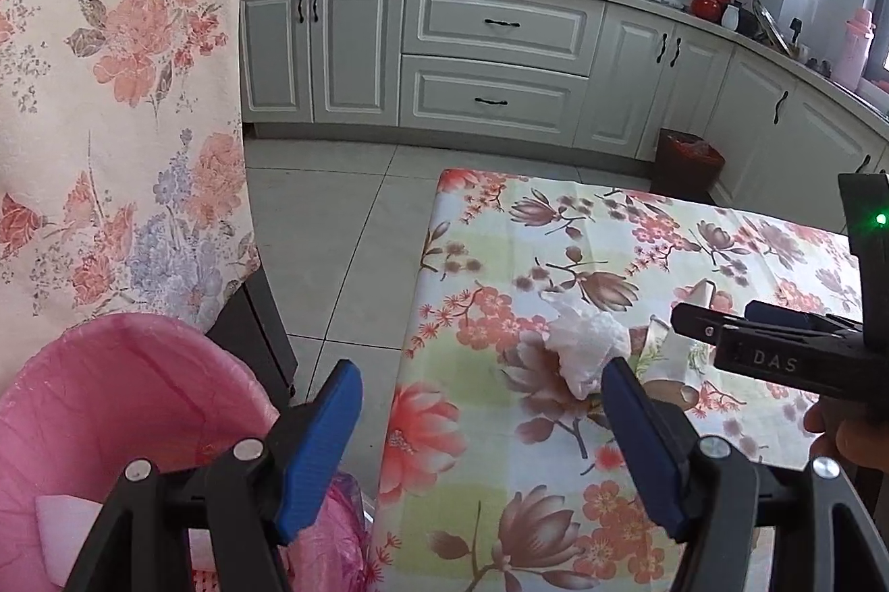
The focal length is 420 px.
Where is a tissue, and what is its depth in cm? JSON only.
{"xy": [586, 336], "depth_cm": 25.0}
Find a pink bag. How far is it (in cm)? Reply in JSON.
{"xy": [144, 409], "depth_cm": 20.4}
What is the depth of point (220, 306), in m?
0.477
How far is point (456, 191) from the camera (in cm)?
42.5
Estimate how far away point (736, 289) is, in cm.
36.4
